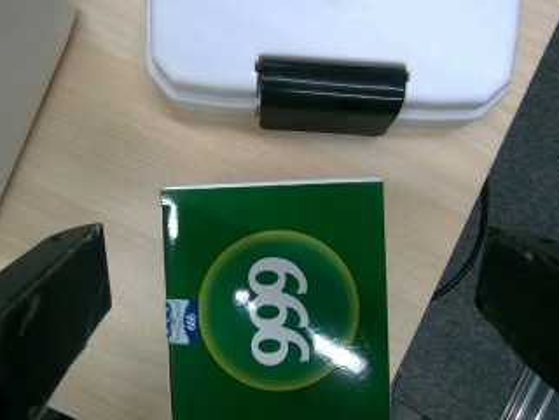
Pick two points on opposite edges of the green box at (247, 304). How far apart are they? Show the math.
True size: about 7.5 cm
Edges: (166, 308), (386, 298)
Size in pixels = sqrt((386 - 166)^2 + (308 - 298)^2) = 220 px
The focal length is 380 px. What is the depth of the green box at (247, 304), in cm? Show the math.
Distance = focal length * true size / size in pixels = 380 * 7.5 / 220 = 13.0 cm
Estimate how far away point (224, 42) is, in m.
0.175
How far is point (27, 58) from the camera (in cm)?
17.2
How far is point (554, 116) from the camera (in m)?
0.831
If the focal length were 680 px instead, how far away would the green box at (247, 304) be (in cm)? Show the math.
Distance = focal length * true size / size in pixels = 680 * 7.5 / 220 = 23.2 cm
